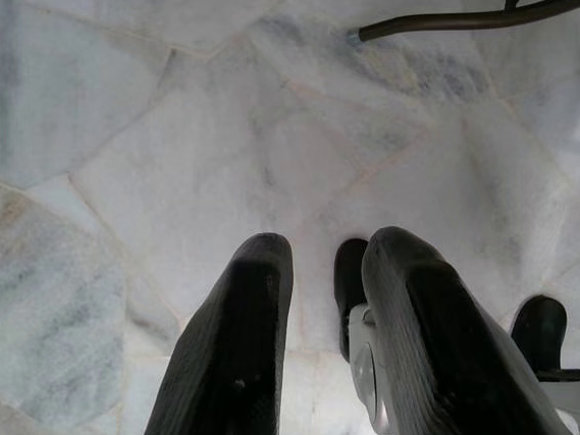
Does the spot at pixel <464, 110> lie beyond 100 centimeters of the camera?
no
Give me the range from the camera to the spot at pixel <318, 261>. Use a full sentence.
In this image, the depth of the spot at pixel <318, 261> is roughly 63.5 centimeters.
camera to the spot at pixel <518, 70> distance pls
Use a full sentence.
Measured from the camera, the spot at pixel <518, 70> is 62.5 centimeters away.
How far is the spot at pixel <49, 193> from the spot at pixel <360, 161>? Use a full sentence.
The distance of the spot at pixel <49, 193> from the spot at pixel <360, 161> is about 50.0 centimeters.
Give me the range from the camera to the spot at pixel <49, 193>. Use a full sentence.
Seen from the camera, the spot at pixel <49, 193> lies at a depth of 66.7 centimeters.
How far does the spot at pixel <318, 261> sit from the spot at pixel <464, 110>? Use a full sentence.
The spot at pixel <464, 110> and the spot at pixel <318, 261> sit about 32.5 centimeters from each other.
